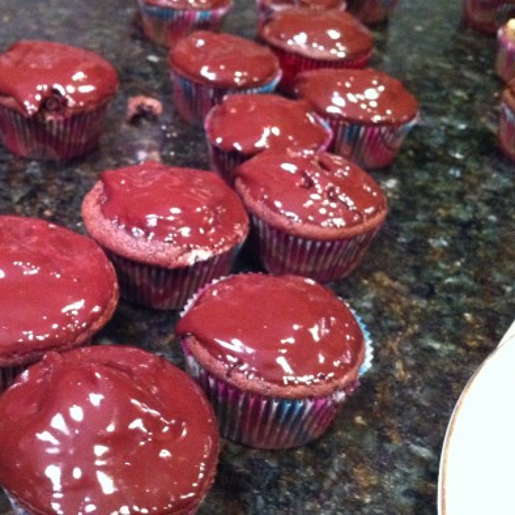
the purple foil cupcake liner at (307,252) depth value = 590 mm.
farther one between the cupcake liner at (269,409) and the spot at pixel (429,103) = The spot at pixel (429,103).
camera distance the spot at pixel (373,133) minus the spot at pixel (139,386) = 208 mm.
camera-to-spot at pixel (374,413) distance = 535 mm.
